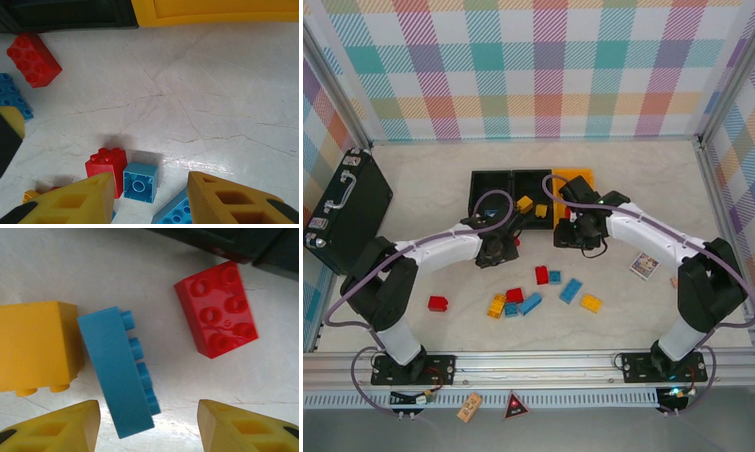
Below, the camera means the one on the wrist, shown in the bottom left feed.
From the fingertips, the distance to the yellow brick at [33, 345] comes to 2.4 in.
Getting the TCP in line with the six-stud red brick at [216, 309] takes 1.5 in to the right and 1.7 in up.
To bring the jaws onto the blue brick at [119, 372] vertically in the wrist view, the gripper should travel 0.8 in up.
Ignoring sideways offset, the six-stud red brick at [216, 309] is ahead of the fingertips along the gripper's axis by 1.1 in.
